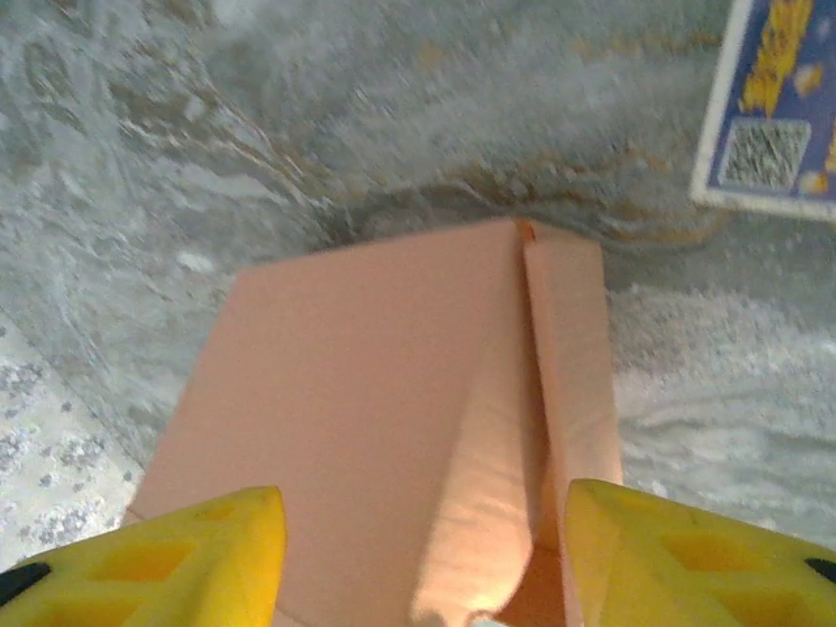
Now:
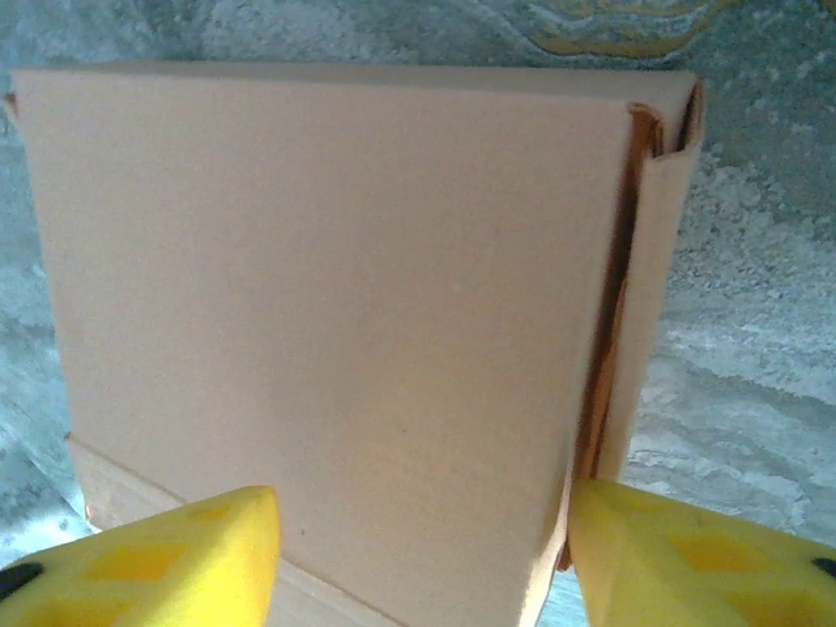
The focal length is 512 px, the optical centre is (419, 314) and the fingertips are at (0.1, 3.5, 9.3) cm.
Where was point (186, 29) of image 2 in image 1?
[357, 237]
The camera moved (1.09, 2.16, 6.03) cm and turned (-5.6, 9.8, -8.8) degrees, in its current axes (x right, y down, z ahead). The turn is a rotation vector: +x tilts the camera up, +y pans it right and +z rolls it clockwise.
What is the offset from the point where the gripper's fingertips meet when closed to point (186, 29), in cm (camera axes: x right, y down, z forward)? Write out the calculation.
Same point in image 1: (357, 237)
Lens distortion: small
With the camera's turn undone = (357, 237) rotated by (5.6, -9.8, 8.8) degrees = (281, 165)
Disparity in y = 165 - 29 = 136 px
Pixels from centre = 165 - 314 = -149 px
Depth = (focal length × move down - pixels from centre × move ahead) / disparity = (512 × 2.16 - (-149) × 6.03) / 136 = (1105.92 - (-898.47)) / 136 = 2004.39 / 136 = 14.7 cm
Right of the camera = (x - centre x) × depth / focal length = (186 - 419) × 14.7 / 512 = -6.7 cm
Down from the camera = (y - centre y) × depth / focal length = (29 - 314) × 14.7 / 512 = -8.2 cm
Offset = (right, down, depth) - fingertips = (-6.7, -8.2, 14.7) - (0.1, 3.5, 9.3) = (-6.8, -11.7, 5.4) cm
Between the fingers? no
